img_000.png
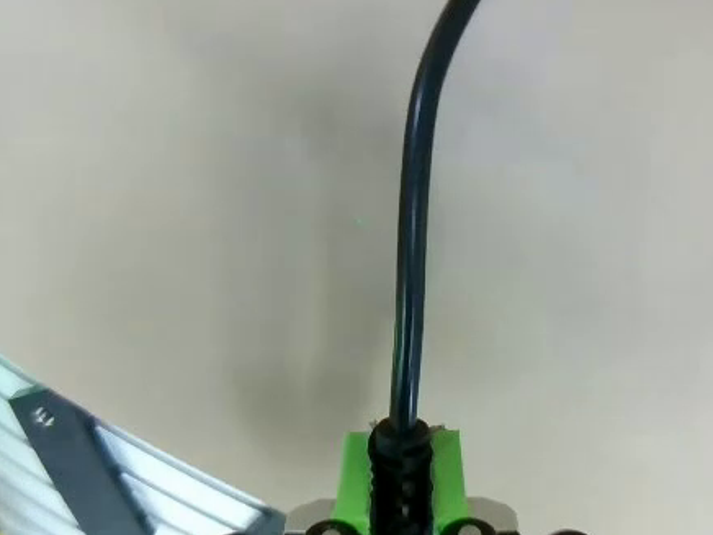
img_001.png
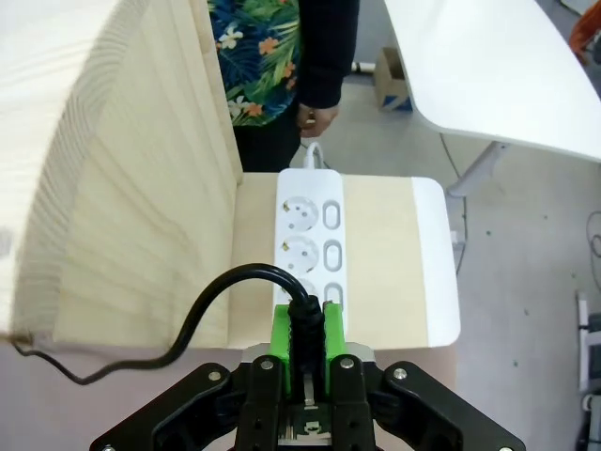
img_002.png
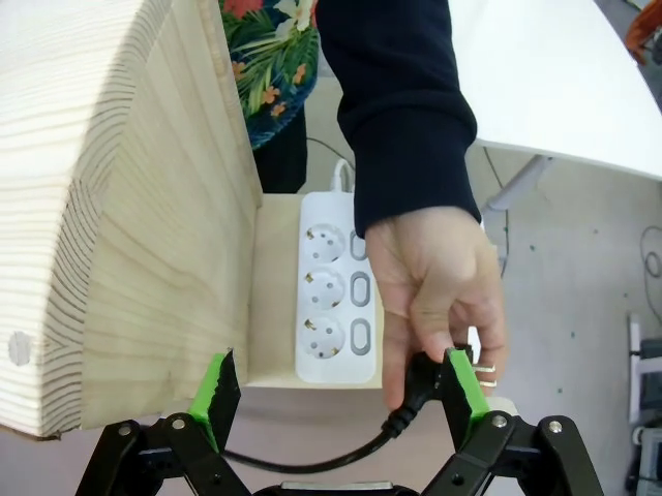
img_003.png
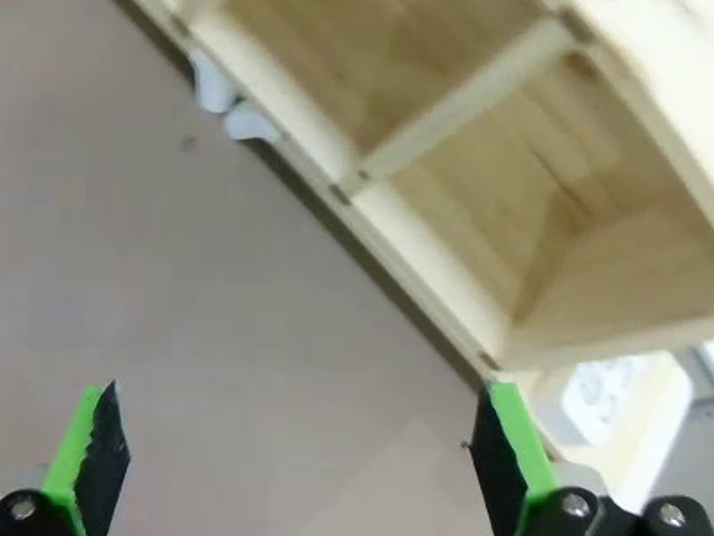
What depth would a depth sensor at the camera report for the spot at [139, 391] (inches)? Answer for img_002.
4.7 inches
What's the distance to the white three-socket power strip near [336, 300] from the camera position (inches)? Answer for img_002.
12.8 inches
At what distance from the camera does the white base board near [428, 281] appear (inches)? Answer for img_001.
14.1 inches
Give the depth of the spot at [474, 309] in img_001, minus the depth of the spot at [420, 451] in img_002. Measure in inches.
37.6 inches
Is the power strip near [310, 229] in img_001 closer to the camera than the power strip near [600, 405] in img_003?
Yes
